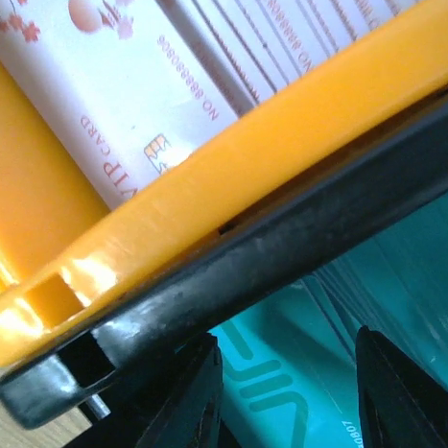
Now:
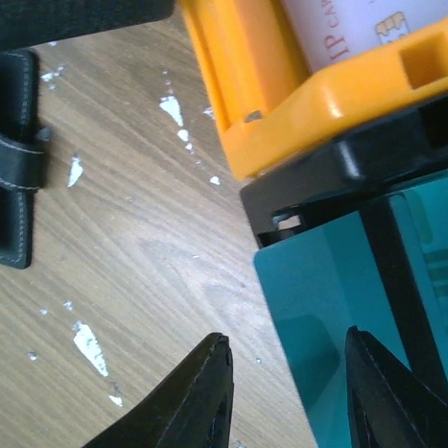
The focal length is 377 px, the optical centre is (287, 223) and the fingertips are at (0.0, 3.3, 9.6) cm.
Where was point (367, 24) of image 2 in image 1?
[136, 149]
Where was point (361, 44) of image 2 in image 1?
[136, 170]
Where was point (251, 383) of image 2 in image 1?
out of view
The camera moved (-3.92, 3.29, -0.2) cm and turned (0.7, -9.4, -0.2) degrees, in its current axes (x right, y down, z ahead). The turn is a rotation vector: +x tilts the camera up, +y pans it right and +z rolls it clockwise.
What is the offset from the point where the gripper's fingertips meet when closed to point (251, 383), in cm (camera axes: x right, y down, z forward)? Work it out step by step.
Same point in image 1: out of view, so can't triangulate
Estimated depth ≈ 16.5 cm
Right of the camera = (x - centre x) * depth / focal length = (251 - 287) * 16.5 / 377 = -1.6 cm
Down from the camera = (y - centre y) * depth / focal length = (383 - 223) * 16.5 / 377 = 7.0 cm
From the fingertips = (right, down, depth) - fingertips = (-1.6, 7.0, 16.5) - (0.0, 3.3, 9.6) = (-1.6, 3.7, 6.9) cm
Between the fingers? no
